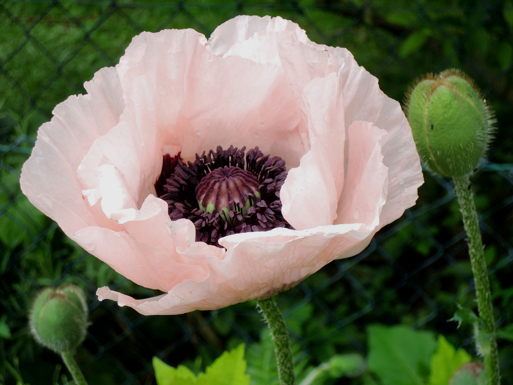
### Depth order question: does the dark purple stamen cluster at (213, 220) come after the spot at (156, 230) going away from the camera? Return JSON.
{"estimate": true}

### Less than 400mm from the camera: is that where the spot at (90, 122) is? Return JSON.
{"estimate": true}

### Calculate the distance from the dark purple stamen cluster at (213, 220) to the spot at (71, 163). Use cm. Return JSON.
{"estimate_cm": 5.1}

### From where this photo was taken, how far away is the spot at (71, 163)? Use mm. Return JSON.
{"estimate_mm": 245}

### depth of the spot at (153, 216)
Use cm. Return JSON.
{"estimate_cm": 22.0}

